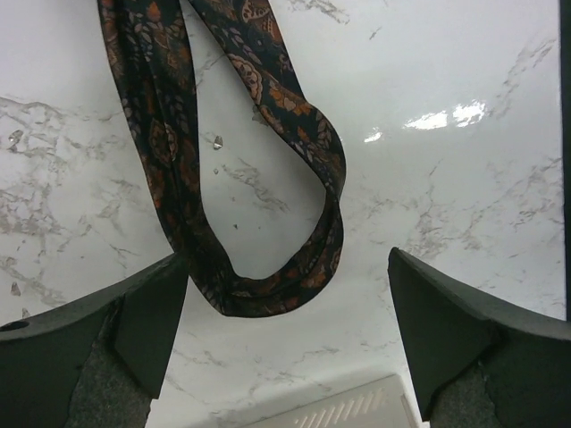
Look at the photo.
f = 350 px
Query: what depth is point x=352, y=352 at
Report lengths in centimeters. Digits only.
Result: 22
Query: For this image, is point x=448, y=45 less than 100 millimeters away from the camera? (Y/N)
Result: N
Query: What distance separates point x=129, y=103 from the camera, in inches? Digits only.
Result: 6
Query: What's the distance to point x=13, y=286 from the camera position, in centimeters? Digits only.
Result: 20
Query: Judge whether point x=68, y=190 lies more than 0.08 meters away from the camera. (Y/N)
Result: Y
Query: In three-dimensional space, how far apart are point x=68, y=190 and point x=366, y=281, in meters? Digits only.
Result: 0.17
